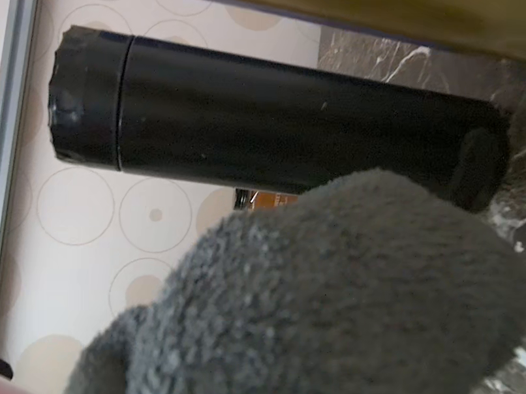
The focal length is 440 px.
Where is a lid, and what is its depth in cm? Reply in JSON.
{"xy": [91, 53], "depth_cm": 19.2}
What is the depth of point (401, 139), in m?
0.216
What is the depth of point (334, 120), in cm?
21.0
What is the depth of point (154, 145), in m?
0.200
